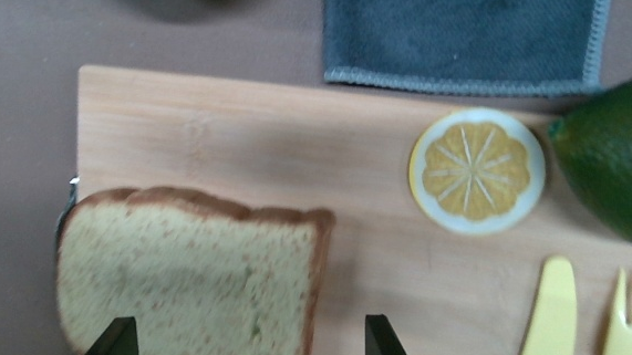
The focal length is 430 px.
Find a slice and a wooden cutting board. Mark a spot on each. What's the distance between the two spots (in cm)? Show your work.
Slice: pixel (217, 275), depth ≈ 21.6 cm
Wooden cutting board: pixel (245, 141), depth ≈ 21.6 cm
Offset across the image ≈ 6.9 cm
Depth offset = 21.6 - 21.6 = 0.0 cm
Total distance = √(offset across the image² + depth offset²) = √(6.9² + 0.0²) = 6.9 cm
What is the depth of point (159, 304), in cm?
22.5
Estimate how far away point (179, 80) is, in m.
0.217
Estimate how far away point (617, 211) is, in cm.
14.7
